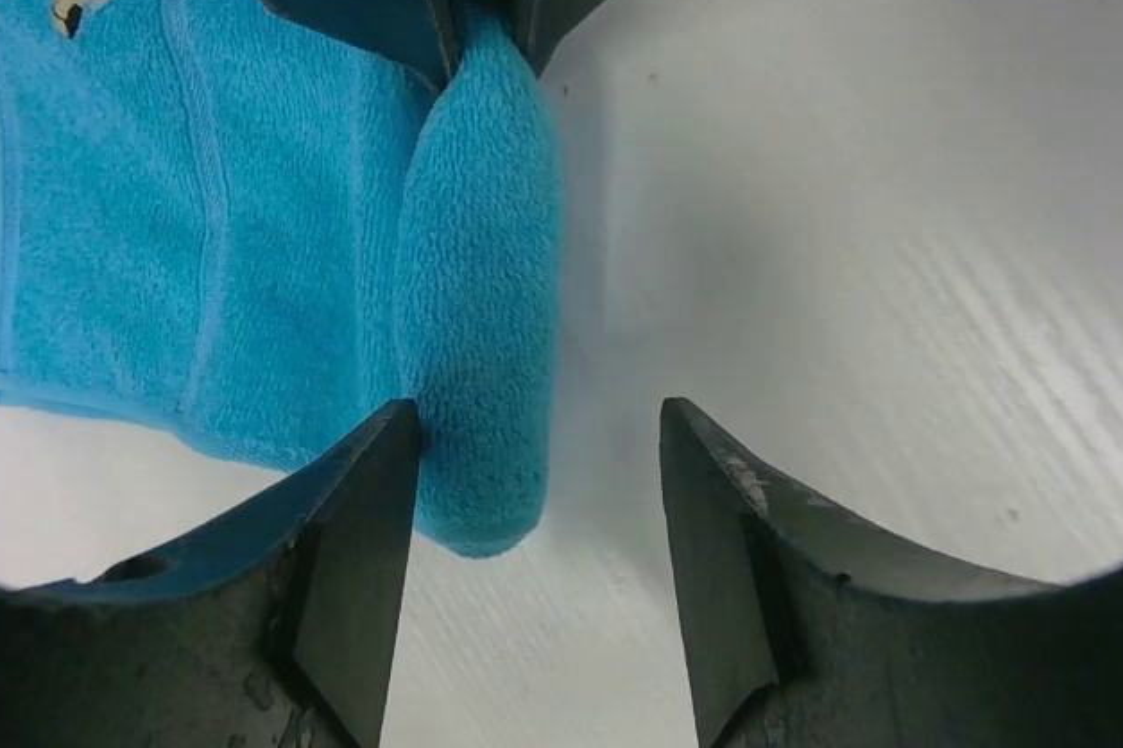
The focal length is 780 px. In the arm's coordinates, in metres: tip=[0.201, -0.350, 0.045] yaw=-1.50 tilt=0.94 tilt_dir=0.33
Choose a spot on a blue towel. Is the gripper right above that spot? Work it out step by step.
Blue towel: at (188, 212)
Spot straight below the gripper: (537, 417)
Offset right in the picture: about -0.099 m
Offset up in the picture: about 0.048 m
Picture right, in the arm's axes = (cos(yaw), sin(yaw)) = (cos(-1.50), sin(-1.50)) = (0.071, -0.997)
Picture up, in the arm's axes = (-sin(yaw), cos(yaw)) = (0.997, 0.071)
Move = offset right * picture right + offset up * picture up = -0.099 * (0.071, -0.997) + 0.048 * (0.997, 0.071) = (0.041, 0.102) m
New position = tip + move = (0.201, -0.350) + (0.041, 0.102) = (0.242, -0.248) m
Length of the move = sqrt(0.041^2 + 0.102^2) = 0.110 m
Lined up (within 0.02 m)? 0.110 >= 0.02, so no
